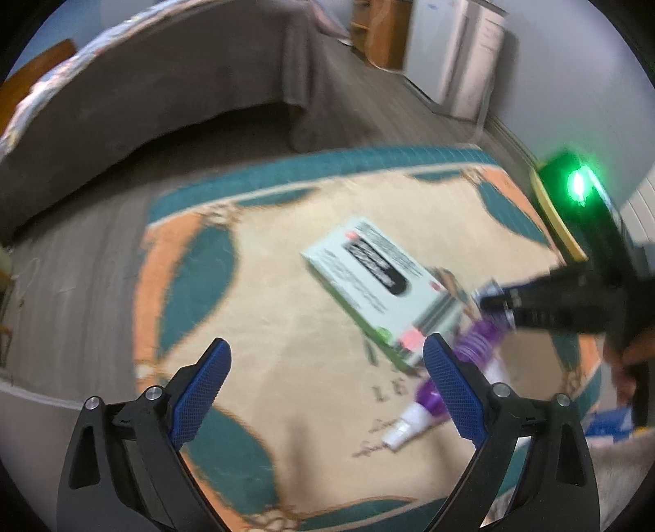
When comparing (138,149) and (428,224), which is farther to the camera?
(138,149)

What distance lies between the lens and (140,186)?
0.605m

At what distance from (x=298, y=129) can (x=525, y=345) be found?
2.252ft

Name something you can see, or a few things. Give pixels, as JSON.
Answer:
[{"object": "grey wood-look floor", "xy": [82, 262]}]

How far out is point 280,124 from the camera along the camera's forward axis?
2.408ft

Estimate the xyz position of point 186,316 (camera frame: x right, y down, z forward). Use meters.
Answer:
(-0.127, 0.041, 0.197)

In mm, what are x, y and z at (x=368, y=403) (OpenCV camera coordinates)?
(31, 102, 172)

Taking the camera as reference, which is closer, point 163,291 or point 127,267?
point 163,291

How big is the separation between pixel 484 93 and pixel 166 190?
124.2 centimetres

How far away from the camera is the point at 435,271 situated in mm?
226

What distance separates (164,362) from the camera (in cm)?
17.5

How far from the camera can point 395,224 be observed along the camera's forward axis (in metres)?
0.249

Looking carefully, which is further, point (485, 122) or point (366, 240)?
point (485, 122)

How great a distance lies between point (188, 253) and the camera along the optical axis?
0.734 ft

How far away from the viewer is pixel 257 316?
202mm

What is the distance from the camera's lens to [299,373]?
0.597 feet

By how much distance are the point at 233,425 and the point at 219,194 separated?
0.754 feet

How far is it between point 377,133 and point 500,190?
561 mm
